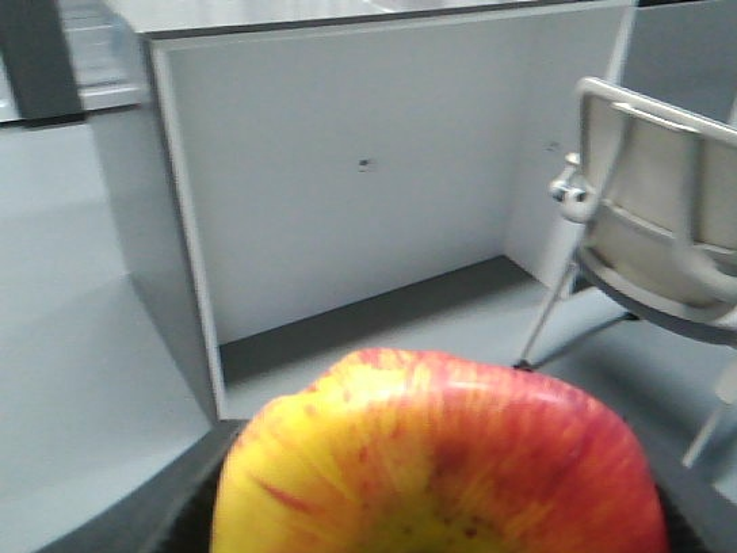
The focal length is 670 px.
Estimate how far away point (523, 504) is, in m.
0.09
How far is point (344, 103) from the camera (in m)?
1.68
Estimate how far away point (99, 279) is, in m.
2.05
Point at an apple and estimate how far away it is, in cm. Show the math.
Pixel: (428, 500)
Endpoints: (217, 500), (657, 500)
Size in the image = 657 - 217 = 440 px
True size ≈ 6.0 cm
Distance = focal length · true size / size in the image = 670 · 6.0 / 440 = 9.1 cm
